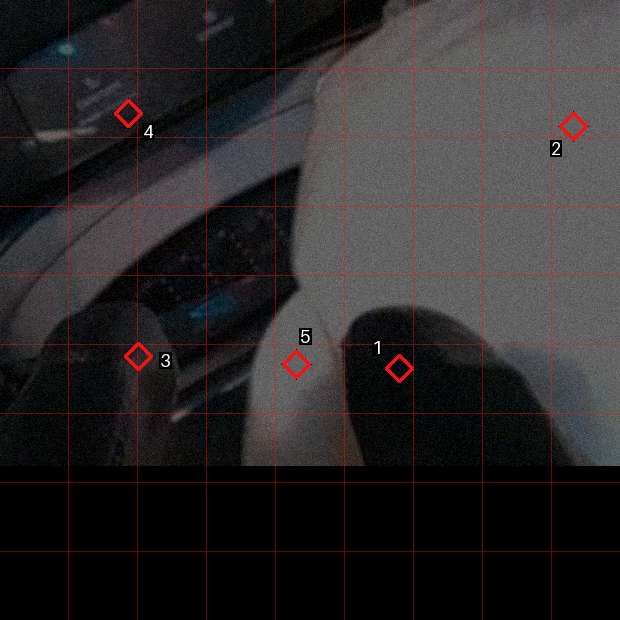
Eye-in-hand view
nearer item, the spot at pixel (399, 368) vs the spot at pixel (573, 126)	spot at pixel (399, 368)
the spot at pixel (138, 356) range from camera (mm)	83
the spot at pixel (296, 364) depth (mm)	119
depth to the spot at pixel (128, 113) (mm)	528
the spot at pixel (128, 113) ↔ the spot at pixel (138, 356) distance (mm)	464
